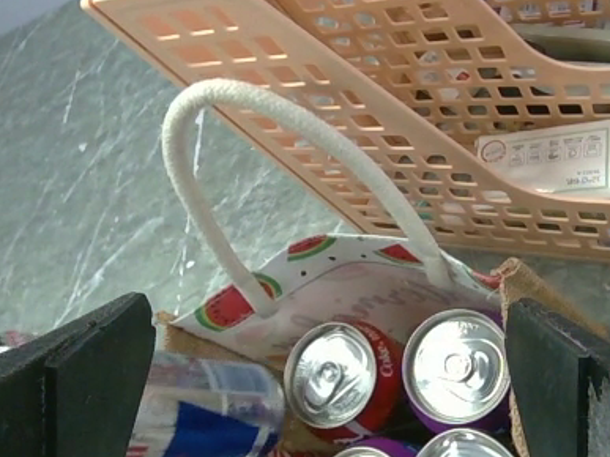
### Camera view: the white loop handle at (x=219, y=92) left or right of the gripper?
left

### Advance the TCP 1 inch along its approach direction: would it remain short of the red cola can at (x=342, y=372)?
Yes.

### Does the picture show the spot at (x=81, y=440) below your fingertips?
Yes.

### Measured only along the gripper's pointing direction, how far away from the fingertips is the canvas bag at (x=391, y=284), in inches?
4.5

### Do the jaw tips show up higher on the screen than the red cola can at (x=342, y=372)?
Yes.

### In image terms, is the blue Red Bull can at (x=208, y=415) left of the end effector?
Yes.

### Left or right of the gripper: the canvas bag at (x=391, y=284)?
right

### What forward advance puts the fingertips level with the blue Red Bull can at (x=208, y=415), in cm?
2.9

